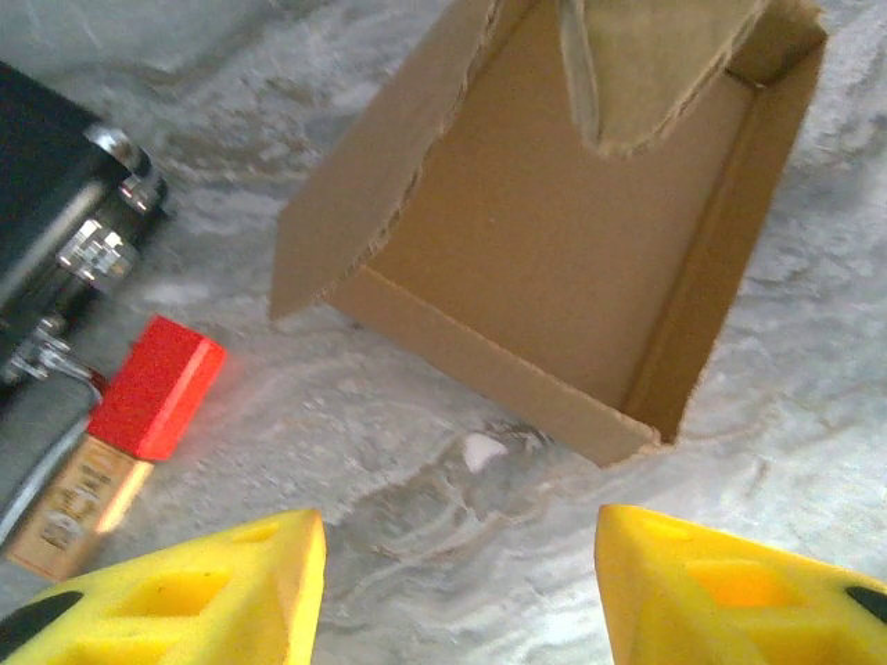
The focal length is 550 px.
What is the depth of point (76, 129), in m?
0.23
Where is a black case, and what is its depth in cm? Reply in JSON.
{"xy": [42, 180], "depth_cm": 22.8}
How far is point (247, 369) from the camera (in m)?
0.28
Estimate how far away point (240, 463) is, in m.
0.27
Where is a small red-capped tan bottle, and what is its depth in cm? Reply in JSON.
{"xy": [139, 416], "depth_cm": 24.0}
